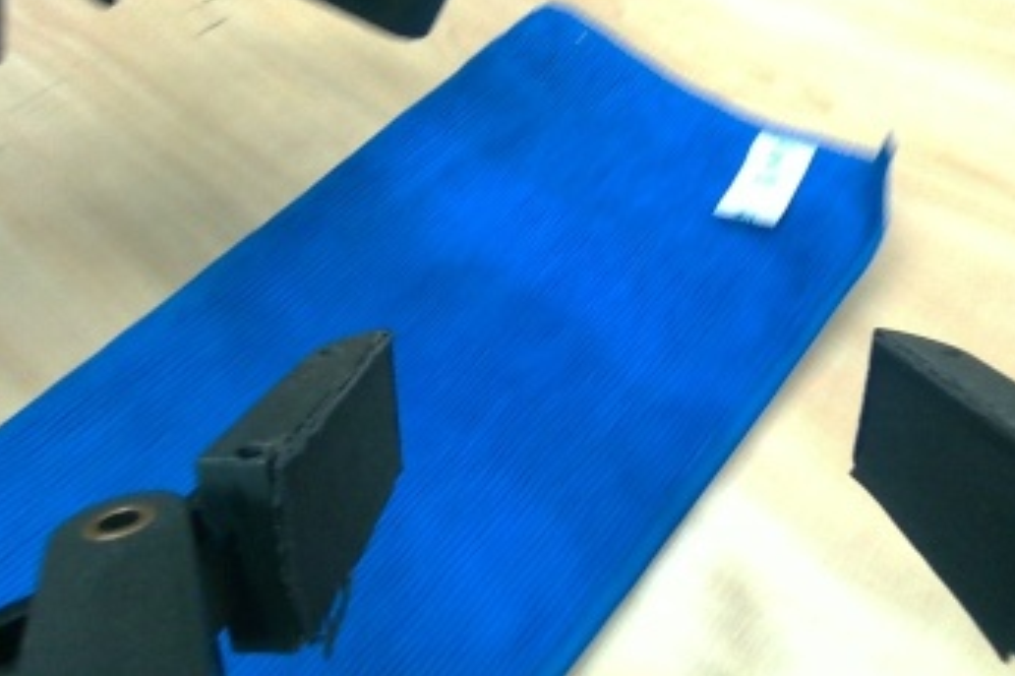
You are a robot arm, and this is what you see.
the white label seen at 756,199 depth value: 21.2 centimeters
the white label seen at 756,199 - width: 1.9 centimeters
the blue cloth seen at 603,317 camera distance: 19.7 centimeters
